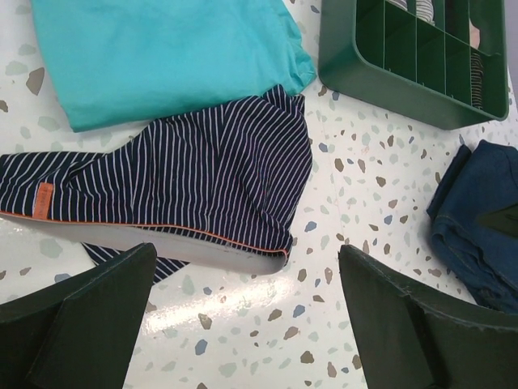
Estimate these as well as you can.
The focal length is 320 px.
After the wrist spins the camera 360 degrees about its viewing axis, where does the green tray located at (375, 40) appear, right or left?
Right
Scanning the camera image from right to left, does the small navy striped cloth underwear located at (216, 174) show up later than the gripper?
Yes
